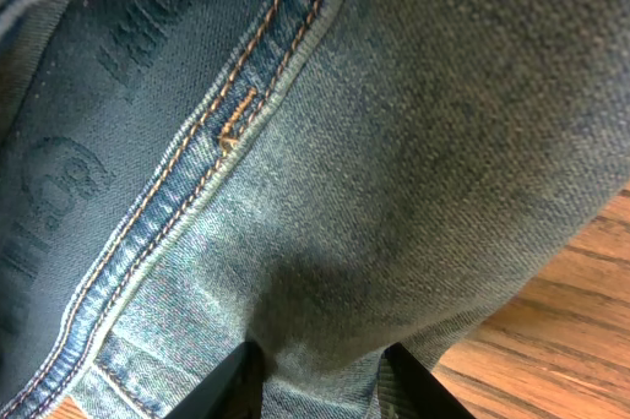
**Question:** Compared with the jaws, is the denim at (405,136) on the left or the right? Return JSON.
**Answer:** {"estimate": "right"}

